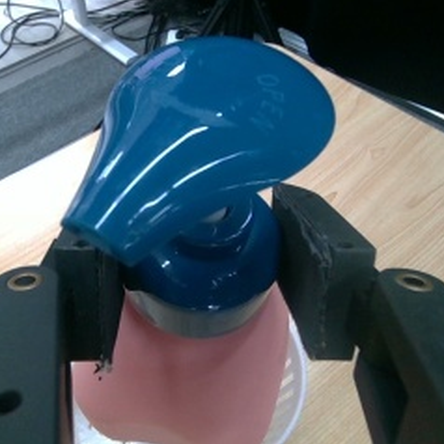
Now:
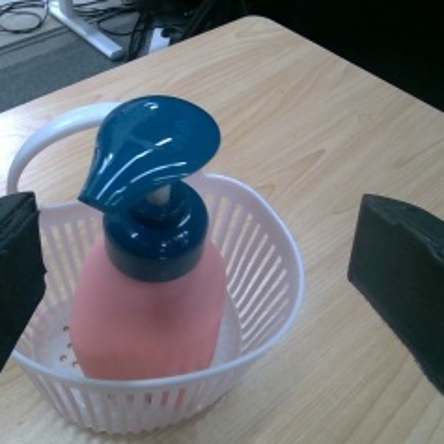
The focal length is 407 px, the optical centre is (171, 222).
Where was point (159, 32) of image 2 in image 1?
[174, 34]
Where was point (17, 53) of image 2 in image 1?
[36, 65]
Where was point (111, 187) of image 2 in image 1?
moved
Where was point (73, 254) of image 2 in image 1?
hidden
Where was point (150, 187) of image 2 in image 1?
moved
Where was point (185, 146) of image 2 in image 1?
moved
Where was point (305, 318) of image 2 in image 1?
[318, 376]
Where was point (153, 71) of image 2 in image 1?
hidden
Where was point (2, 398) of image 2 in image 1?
out of view
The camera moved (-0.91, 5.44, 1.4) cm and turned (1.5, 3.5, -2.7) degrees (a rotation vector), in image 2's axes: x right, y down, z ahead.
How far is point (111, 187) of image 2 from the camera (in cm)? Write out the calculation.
Same point in image 1: it moved, so can't triangulate
Estimated depth ≈ 9.5 cm
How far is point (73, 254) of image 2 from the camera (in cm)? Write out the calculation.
Same point in image 1: hidden, so can't triangulate
Estimated depth ≈ 21.4 cm
